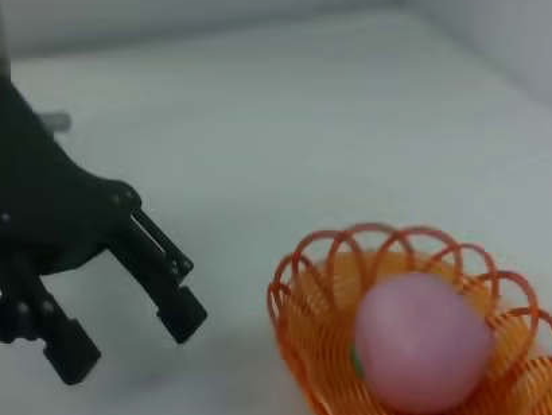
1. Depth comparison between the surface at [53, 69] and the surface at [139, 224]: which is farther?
Of the surface at [53, 69] and the surface at [139, 224], the more distant from the viewpoint is the surface at [53, 69].
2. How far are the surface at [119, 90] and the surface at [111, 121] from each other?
A straight line from the surface at [119, 90] to the surface at [111, 121] would be 0.06 m long.
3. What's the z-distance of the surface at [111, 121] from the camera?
Looking through the camera, the surface at [111, 121] is about 0.65 m away.
